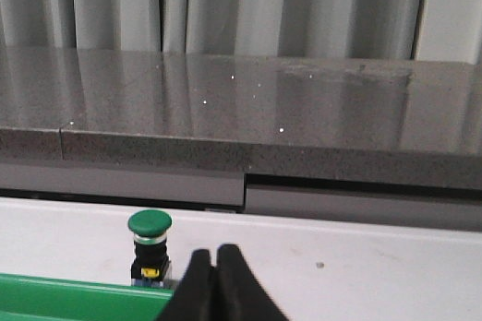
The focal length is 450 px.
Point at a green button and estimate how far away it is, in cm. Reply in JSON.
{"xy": [150, 222], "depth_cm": 39.1}
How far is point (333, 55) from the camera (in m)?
1.15
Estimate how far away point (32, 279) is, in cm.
39.6
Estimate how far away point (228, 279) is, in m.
0.09
